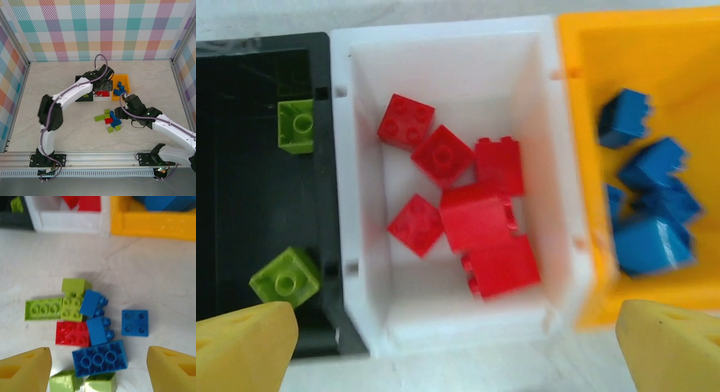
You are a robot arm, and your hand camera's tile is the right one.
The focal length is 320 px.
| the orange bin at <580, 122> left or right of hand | right |
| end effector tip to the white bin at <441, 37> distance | 14.3 centimetres |
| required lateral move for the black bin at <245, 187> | left |
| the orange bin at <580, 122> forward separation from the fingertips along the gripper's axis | 9.6 centimetres |
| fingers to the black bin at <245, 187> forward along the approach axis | 14.1 centimetres |
